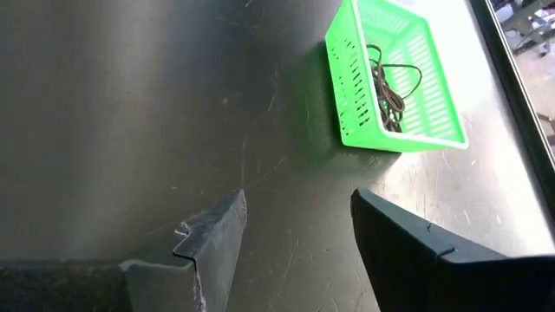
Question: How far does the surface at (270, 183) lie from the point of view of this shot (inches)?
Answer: 8.4 in, roughly.

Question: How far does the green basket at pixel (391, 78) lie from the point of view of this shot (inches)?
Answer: 12.3 in, roughly.

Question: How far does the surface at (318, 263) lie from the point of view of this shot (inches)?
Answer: 8.4 in, roughly.

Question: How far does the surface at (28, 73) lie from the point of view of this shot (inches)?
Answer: 6.4 in, roughly.

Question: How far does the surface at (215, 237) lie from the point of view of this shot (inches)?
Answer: 2.6 in, roughly.

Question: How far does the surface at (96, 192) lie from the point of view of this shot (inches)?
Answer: 6.3 in, roughly.

